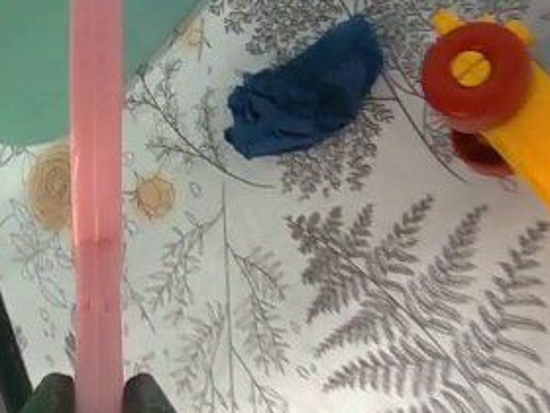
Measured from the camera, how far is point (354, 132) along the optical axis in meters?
0.320

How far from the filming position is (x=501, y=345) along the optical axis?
0.939 feet

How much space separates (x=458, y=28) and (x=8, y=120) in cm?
18.7

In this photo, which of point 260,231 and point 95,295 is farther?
point 260,231

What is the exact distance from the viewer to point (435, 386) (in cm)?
29.4

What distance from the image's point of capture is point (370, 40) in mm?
312

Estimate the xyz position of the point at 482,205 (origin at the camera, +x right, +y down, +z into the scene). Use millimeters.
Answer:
(65, 1, 295)

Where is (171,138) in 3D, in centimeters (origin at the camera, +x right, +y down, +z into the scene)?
(-4.4, -2.8, 35.7)

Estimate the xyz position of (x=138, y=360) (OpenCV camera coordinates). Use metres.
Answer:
(-0.057, 0.065, 0.351)

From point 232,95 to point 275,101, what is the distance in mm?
21

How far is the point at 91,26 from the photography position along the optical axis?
6.18 inches

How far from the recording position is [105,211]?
15.2cm

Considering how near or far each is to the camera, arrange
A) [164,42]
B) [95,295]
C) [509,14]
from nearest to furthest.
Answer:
[95,295] → [509,14] → [164,42]

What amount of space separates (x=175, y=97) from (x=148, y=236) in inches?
2.33

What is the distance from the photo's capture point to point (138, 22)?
338mm

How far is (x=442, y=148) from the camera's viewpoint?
0.304 meters

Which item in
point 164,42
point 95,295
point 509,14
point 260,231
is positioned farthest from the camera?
point 164,42

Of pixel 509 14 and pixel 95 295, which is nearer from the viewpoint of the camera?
pixel 95 295

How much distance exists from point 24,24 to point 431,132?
14.5 cm

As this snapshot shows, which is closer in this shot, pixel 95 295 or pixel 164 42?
pixel 95 295

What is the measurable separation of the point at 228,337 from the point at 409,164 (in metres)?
0.094

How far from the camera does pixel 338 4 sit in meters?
0.329

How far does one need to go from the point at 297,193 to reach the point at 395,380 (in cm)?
7.7
